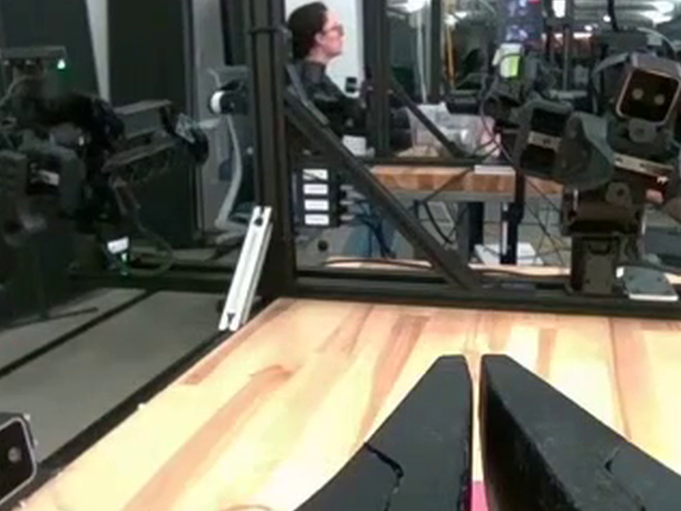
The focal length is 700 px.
- depth diff the spot at (222, 28) - the spot at (639, 439): 3463 mm
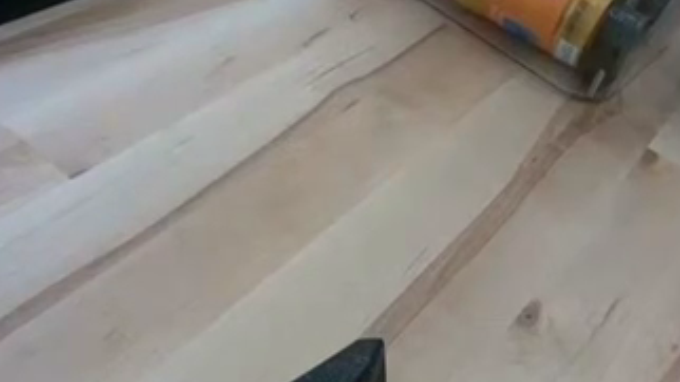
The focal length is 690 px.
- depth diff the spot at (41, 157) - the spot at (170, 323): 48 mm
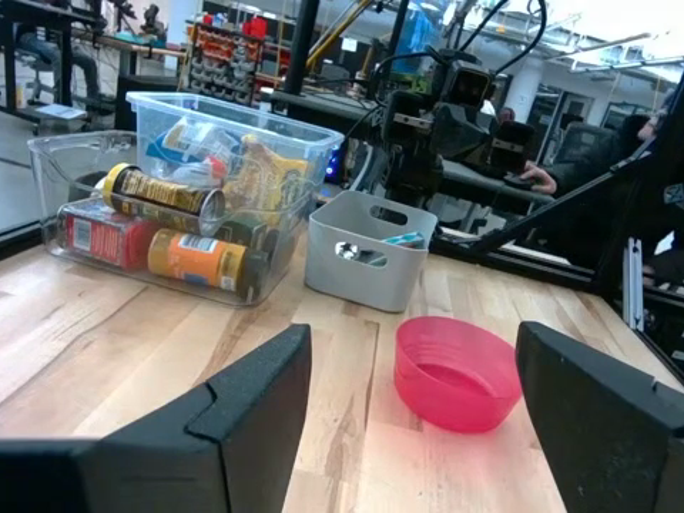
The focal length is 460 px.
- depth diff the spot at (187, 308) - the spot at (193, 401): 371 mm
